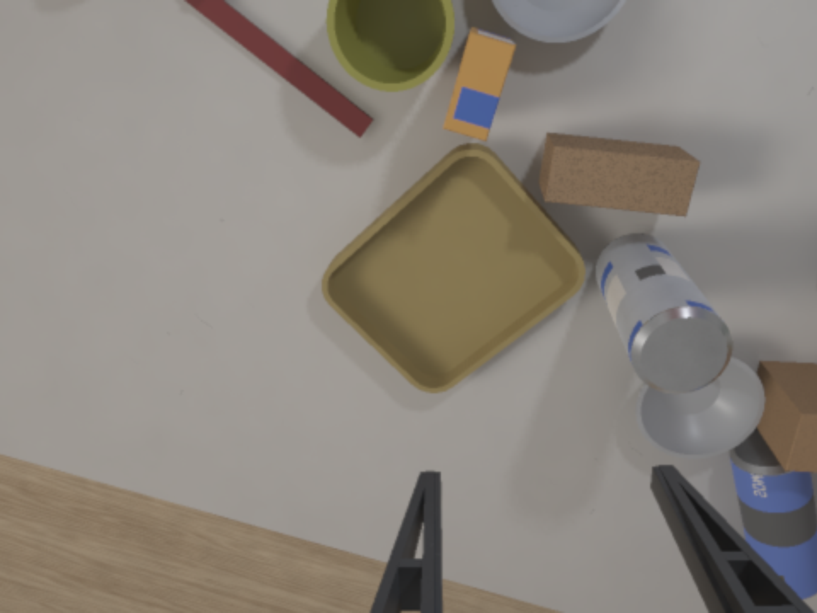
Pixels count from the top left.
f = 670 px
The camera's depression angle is 65°.
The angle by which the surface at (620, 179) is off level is 0°.
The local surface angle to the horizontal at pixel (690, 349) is 0°.
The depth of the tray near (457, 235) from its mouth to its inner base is 19 mm.
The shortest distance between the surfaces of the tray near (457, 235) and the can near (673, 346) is 10 mm.
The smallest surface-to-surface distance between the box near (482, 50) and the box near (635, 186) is 42 mm.
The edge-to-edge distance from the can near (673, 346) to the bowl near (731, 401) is 41 mm.
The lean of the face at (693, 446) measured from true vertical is 32°.
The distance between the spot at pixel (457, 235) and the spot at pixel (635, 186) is 128 mm.
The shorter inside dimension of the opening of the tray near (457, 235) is 121 mm.
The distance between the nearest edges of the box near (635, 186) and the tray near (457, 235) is 9 mm.
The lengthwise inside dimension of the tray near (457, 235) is 149 mm.
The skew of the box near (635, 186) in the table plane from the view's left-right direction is 5°.
